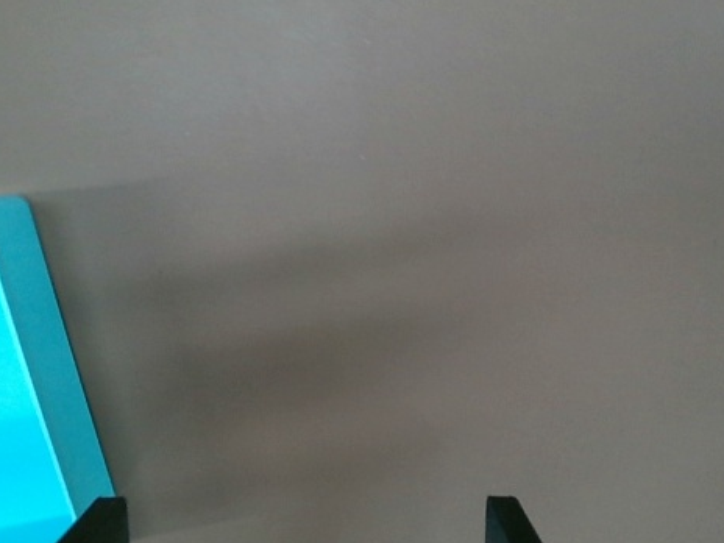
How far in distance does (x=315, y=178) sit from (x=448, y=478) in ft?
1.067

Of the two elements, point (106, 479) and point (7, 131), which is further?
point (106, 479)

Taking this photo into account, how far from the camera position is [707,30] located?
1.746ft

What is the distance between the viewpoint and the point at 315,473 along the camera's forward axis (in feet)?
1.929

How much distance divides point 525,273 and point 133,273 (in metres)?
0.353

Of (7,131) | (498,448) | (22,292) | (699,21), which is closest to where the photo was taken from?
(22,292)

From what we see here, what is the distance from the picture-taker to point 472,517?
0.620 metres

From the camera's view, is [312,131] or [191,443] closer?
[312,131]

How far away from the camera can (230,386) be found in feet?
1.826

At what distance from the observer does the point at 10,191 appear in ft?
1.623

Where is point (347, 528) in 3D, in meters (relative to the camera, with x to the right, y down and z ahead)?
(-0.015, 0.260, 0.607)

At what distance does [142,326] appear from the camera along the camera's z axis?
0.534 m

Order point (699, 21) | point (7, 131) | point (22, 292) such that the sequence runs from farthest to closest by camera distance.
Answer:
1. point (699, 21)
2. point (7, 131)
3. point (22, 292)

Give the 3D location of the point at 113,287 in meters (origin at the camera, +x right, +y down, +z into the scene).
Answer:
(-0.218, 0.014, 0.523)

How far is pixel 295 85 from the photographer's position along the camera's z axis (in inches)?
19.76

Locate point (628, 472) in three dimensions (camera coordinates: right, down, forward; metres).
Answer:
(0.276, 0.208, 0.629)

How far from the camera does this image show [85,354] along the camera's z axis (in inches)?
21.03

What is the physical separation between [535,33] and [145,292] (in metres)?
0.403

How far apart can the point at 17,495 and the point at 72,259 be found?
0.780 ft

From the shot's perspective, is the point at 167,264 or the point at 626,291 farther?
the point at 626,291

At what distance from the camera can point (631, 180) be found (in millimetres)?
556

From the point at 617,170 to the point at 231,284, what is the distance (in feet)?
1.187

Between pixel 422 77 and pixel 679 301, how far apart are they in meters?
0.331
